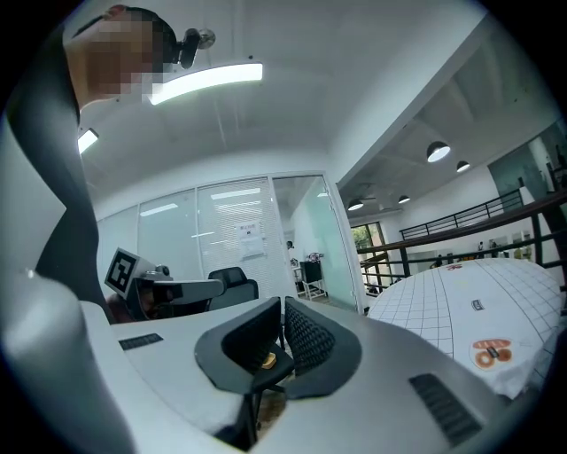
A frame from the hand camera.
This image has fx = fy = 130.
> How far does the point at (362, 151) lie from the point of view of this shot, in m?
1.454 meters
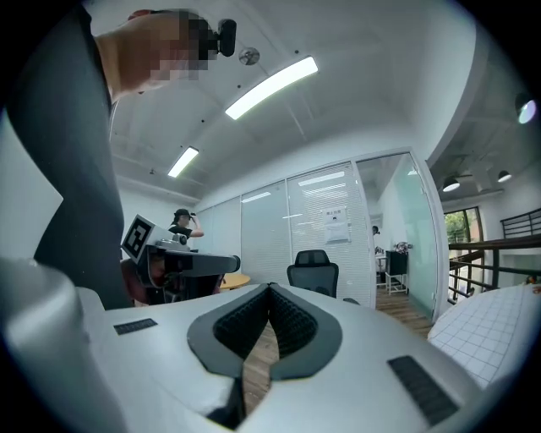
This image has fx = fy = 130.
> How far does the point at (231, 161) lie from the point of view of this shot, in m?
3.063 meters
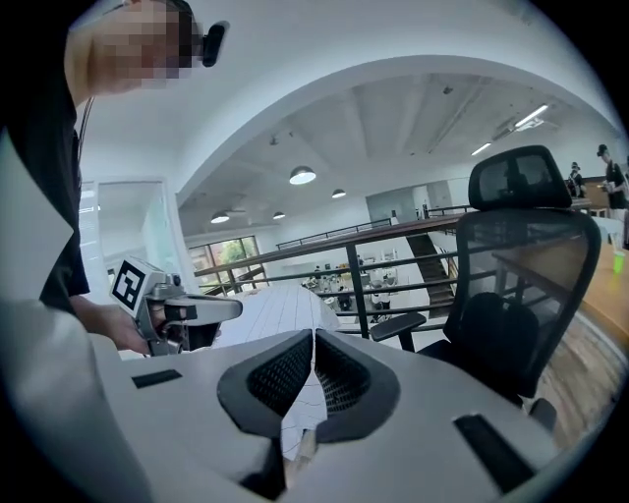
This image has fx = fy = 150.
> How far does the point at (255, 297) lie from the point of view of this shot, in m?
0.881 meters
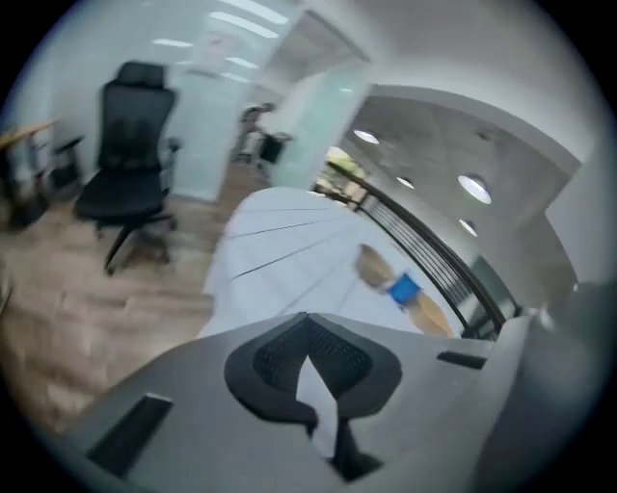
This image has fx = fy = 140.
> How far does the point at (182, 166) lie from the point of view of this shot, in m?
1.038 meters
